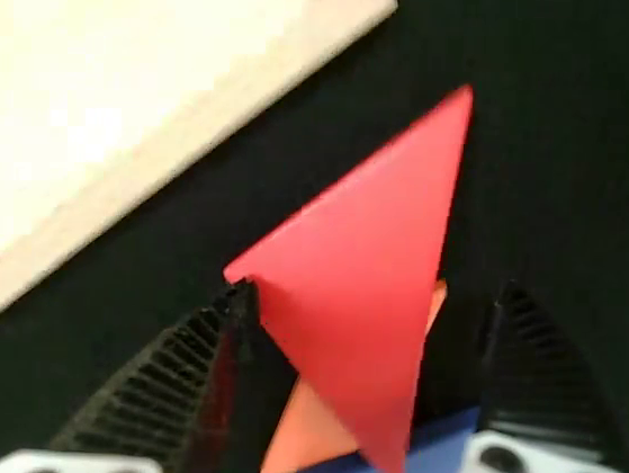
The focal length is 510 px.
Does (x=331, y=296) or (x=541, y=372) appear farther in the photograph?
(x=331, y=296)

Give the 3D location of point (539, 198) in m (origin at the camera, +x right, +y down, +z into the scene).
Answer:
(0.057, -0.010, 0.131)

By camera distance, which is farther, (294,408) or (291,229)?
(294,408)

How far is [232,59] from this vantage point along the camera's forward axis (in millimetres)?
108

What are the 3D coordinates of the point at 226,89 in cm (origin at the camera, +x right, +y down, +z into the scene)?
(-1.9, -3.2, 10.8)

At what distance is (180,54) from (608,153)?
4.10 inches

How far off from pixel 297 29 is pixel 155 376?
0.074 meters

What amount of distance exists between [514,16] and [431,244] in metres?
0.053

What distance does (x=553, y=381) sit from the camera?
3.61 inches

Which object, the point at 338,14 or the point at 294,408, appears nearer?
the point at 338,14

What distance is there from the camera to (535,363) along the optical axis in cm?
9.6

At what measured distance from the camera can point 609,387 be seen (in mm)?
160

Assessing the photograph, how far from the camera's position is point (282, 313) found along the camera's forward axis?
0.129 meters

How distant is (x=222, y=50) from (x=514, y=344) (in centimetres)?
8.4

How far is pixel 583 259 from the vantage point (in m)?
0.140

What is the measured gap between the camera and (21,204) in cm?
11.5

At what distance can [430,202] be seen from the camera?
0.385 ft

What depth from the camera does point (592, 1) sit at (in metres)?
0.113

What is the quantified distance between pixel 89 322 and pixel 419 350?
85 mm

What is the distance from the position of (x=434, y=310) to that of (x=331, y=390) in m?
0.035

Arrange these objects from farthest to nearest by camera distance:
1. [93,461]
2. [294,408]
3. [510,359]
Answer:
[294,408], [510,359], [93,461]

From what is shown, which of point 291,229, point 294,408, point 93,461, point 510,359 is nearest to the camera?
point 93,461

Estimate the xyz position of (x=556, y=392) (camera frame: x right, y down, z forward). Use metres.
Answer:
(0.041, 0.026, 0.089)
